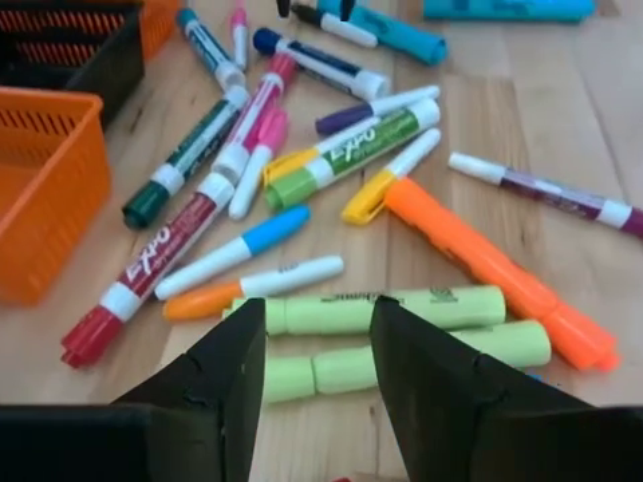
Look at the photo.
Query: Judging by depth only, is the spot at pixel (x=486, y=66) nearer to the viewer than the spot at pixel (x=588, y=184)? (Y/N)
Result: N
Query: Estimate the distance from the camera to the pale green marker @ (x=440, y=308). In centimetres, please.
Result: From the lens, the pale green marker @ (x=440, y=308) is about 18.7cm away.
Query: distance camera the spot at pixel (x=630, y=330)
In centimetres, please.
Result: In camera coordinates, the spot at pixel (x=630, y=330) has a depth of 19.8cm.
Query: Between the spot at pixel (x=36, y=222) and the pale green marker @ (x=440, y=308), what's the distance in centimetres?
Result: The pale green marker @ (x=440, y=308) lies at a distance from the spot at pixel (x=36, y=222) of about 18.4cm.
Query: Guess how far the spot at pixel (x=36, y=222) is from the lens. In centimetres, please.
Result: The z-distance from the camera to the spot at pixel (x=36, y=222) is 18.7cm.
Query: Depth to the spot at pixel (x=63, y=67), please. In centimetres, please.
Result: The depth of the spot at pixel (x=63, y=67) is 33.4cm.
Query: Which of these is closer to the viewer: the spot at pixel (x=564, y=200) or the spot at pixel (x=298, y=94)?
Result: In this photo, of the spot at pixel (x=564, y=200) and the spot at pixel (x=298, y=94), the one closer to the camera is the spot at pixel (x=564, y=200).
